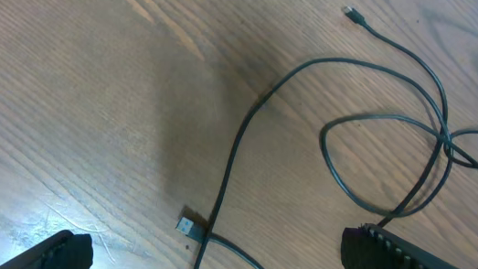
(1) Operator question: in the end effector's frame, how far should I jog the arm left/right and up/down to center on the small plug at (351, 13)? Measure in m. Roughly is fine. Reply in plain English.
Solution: In the gripper frame, pointing the fingers straight at the small plug at (351, 13) calls for a shift of 0.16 m right and 0.05 m up.
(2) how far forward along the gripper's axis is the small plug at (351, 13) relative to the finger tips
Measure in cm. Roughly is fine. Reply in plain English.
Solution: The small plug at (351, 13) lies ahead of the gripper tips, along the gripper axis, by 32 cm.
